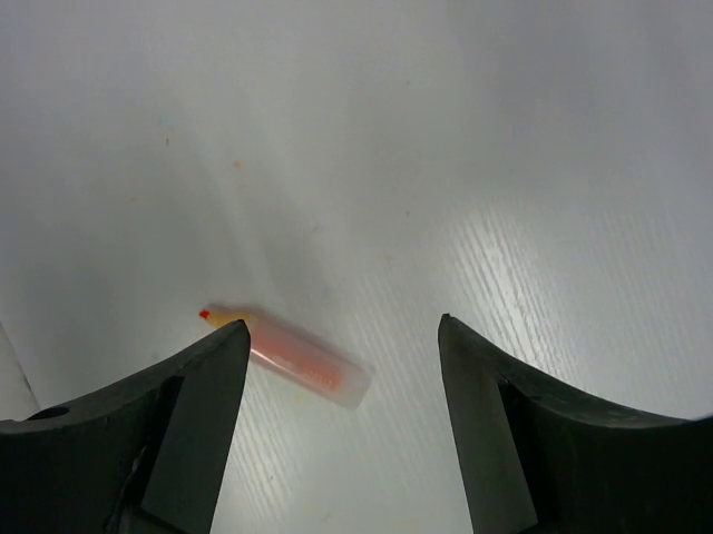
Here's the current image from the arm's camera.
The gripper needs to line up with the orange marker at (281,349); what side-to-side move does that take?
4 centimeters left
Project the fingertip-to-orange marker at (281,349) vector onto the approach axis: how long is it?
5 centimeters
